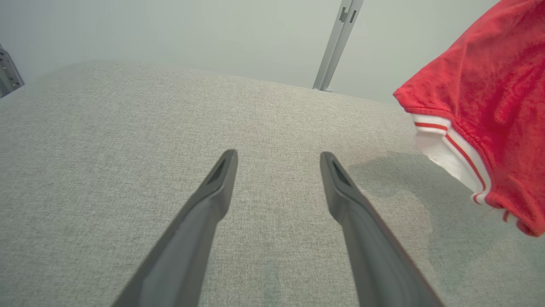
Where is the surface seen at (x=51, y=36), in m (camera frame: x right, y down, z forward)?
(-0.580, -0.289, 0.502)

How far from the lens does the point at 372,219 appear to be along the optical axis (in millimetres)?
67

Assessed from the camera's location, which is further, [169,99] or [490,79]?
[169,99]

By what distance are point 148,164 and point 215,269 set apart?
11.6 centimetres

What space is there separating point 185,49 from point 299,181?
1.847ft

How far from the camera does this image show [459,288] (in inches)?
6.71

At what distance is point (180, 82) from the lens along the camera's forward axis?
321 millimetres

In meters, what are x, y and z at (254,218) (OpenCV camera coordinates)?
(-0.015, 0.062, 0.178)

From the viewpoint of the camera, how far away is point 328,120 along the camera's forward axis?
1.037 feet

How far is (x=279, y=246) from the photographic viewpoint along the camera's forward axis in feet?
0.545

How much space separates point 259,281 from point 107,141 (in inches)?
7.77

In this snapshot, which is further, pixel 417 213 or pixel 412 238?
pixel 417 213

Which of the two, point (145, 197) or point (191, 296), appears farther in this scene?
point (145, 197)

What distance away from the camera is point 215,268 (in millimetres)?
147

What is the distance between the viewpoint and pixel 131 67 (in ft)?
1.103

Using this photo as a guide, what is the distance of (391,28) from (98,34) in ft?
2.805

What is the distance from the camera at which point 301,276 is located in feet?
0.508

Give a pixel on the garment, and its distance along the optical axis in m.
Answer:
(489, 98), 0.156 m
